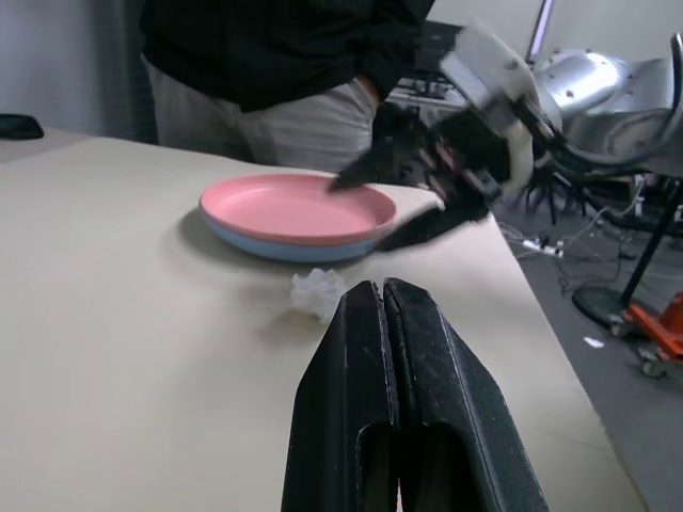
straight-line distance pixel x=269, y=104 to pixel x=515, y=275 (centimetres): 52
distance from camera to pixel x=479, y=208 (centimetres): 29
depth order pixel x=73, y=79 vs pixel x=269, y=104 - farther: pixel x=73, y=79
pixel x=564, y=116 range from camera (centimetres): 28
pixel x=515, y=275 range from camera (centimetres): 40
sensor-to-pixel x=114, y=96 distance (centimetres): 96
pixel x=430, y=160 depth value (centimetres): 29
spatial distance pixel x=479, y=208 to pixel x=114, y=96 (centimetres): 97
